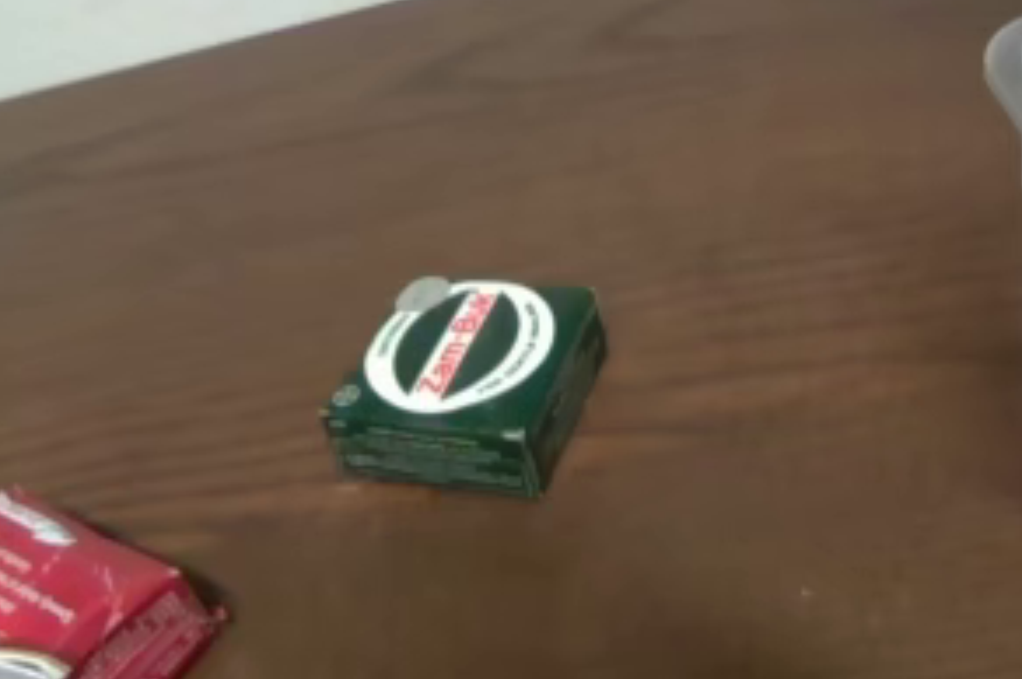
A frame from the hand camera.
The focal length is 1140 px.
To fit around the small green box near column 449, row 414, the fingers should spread 7 centimeters.
